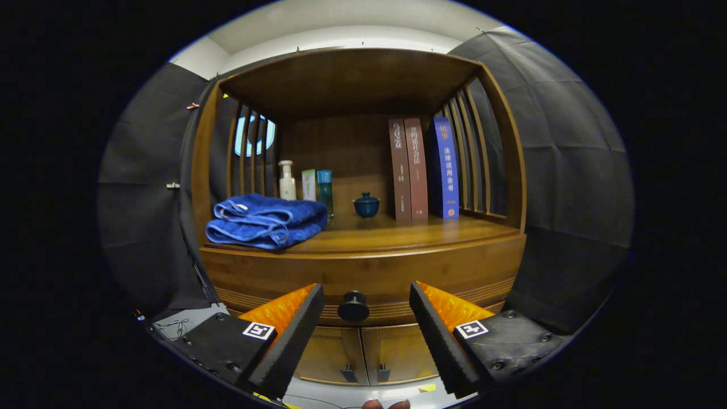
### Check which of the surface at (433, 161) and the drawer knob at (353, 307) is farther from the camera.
surface at (433, 161)

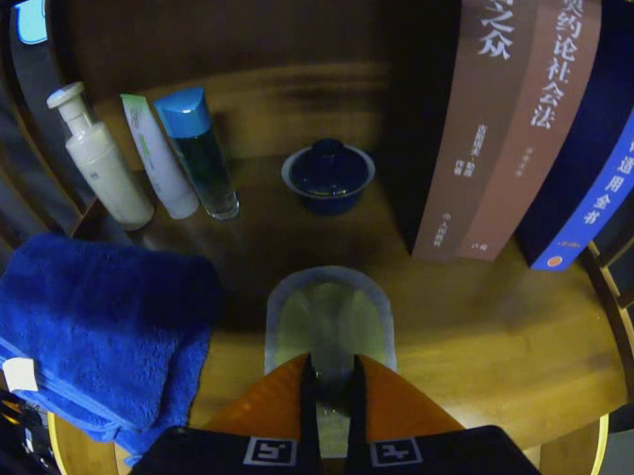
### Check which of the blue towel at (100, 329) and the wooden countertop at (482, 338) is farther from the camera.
wooden countertop

